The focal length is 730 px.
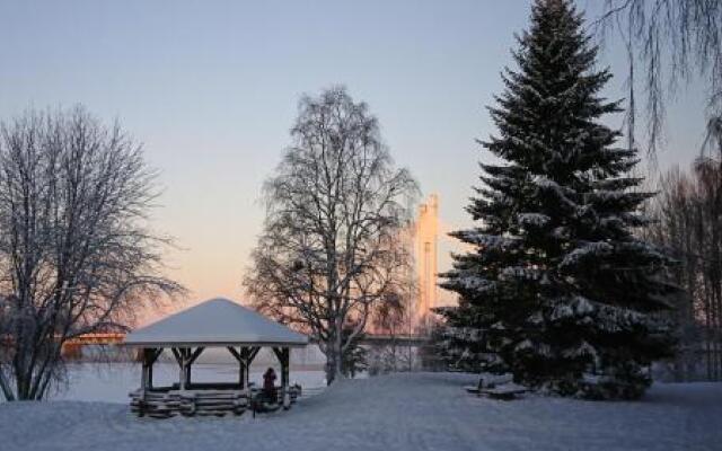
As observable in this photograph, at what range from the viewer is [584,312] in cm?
2008

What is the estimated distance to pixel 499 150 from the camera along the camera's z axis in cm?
2356

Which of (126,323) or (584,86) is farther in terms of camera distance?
(126,323)

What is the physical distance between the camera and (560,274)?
21.5 meters

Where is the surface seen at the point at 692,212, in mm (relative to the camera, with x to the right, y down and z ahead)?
(10169, -398, 22297)

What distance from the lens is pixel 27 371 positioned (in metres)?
25.5

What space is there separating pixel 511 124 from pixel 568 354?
7.57m

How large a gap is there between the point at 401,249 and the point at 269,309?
621cm

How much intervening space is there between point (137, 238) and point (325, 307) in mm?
8484

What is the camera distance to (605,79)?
22094mm

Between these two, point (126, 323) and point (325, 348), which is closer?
point (126, 323)

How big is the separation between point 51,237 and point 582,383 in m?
18.1

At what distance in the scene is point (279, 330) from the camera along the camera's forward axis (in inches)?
887

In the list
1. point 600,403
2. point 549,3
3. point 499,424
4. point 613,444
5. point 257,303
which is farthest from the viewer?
point 257,303

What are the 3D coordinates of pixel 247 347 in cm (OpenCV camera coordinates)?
(-344, 372, 2205)

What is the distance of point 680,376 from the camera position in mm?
40406

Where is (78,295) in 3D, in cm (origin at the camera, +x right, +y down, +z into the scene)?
(-994, 248, 2555)

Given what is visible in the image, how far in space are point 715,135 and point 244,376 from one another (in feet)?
52.2

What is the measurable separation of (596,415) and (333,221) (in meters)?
15.7

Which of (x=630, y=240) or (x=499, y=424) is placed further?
(x=630, y=240)

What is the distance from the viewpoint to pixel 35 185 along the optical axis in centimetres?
2559

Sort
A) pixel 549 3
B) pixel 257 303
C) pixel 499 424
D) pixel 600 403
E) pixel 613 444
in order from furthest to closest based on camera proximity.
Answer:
pixel 257 303
pixel 549 3
pixel 600 403
pixel 499 424
pixel 613 444

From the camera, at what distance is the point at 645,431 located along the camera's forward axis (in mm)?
15266
